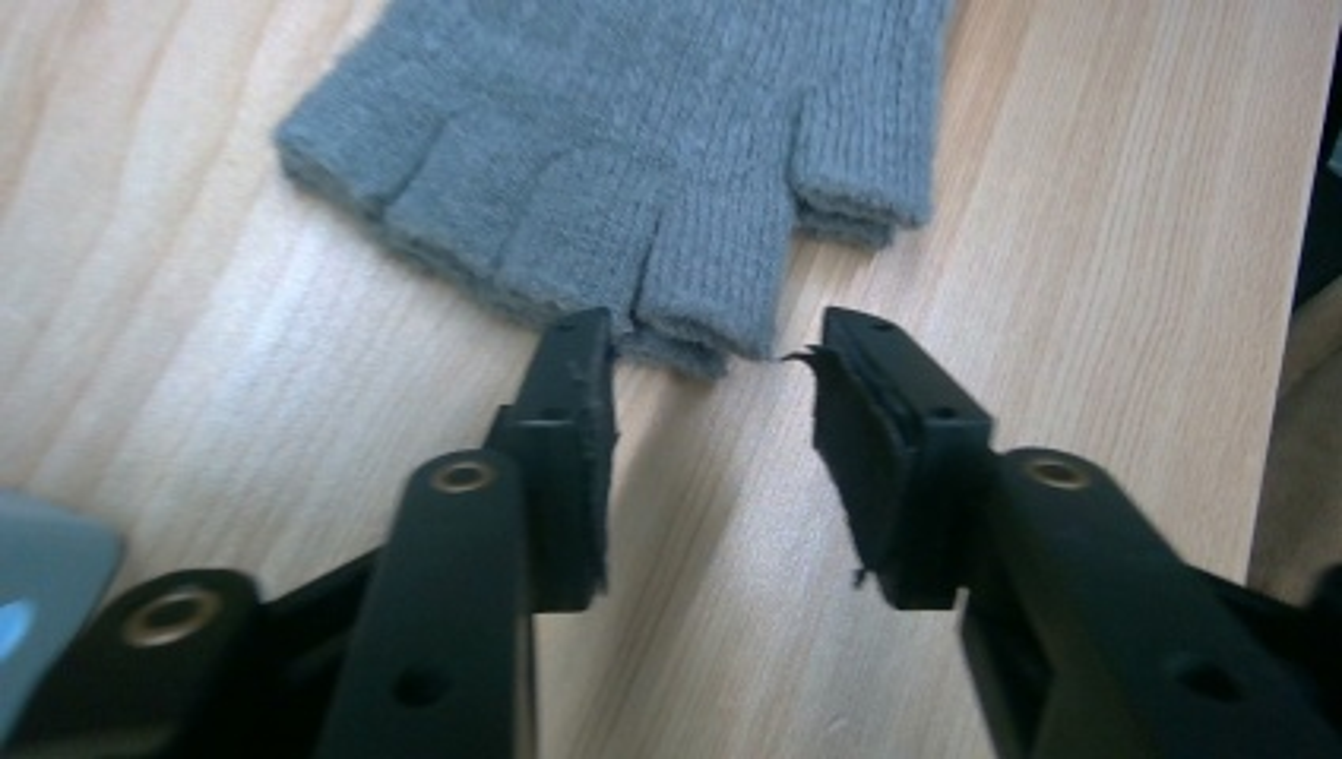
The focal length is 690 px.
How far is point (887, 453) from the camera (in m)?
0.080
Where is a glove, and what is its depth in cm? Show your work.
Location: (590, 150)
Endpoints: (311, 188), (928, 188)
Apparent size = 928 - 311 = 617 px
Actual size ~ 12.2 cm
Depth = focal length * actual size / apparent size = 690 * 12.2 / 617 = 13.6 cm
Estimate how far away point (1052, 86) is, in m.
0.166
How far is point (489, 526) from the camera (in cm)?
6.6
